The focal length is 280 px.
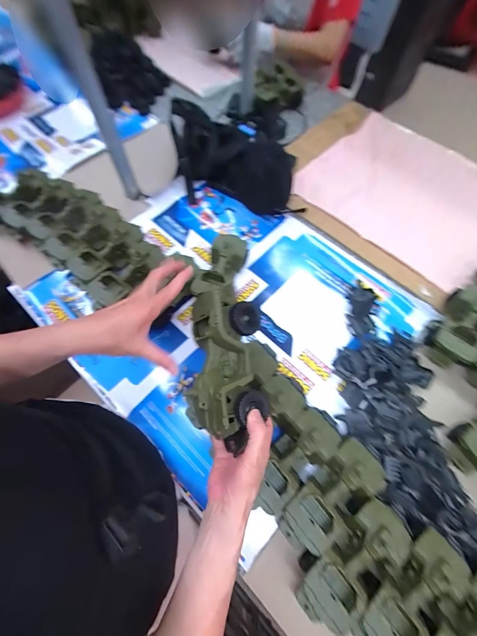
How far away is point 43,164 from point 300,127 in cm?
78.9

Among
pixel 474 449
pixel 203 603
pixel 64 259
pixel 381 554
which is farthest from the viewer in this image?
pixel 64 259

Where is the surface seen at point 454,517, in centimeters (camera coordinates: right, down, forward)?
(35.8, 33.0, 46.7)

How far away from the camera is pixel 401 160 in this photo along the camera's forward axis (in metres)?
0.819

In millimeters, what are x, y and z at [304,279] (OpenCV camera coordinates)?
(156, -90, 671)

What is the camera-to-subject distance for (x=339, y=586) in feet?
1.327

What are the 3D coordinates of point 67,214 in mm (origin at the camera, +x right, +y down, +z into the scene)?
(-398, -241, 657)

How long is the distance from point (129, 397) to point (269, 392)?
0.908 ft

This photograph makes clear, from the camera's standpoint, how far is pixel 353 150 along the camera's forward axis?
78.2 centimetres

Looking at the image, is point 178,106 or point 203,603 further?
point 178,106

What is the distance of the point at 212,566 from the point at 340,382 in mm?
397

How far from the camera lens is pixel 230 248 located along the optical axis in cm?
60.9

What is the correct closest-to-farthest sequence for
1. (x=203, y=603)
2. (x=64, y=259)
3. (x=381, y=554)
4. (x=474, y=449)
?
(x=203, y=603) < (x=381, y=554) < (x=474, y=449) < (x=64, y=259)

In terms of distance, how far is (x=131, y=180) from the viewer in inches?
28.74

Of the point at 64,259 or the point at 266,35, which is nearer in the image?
the point at 64,259

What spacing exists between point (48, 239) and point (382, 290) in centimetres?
75.9

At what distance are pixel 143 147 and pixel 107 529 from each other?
935mm

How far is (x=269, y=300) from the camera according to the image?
25.52 inches

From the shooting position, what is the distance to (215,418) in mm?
323

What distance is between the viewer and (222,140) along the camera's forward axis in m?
0.740

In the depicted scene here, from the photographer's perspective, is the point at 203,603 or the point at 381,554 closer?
the point at 203,603

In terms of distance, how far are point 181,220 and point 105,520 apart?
25.84 inches

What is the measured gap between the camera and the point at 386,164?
0.803 meters
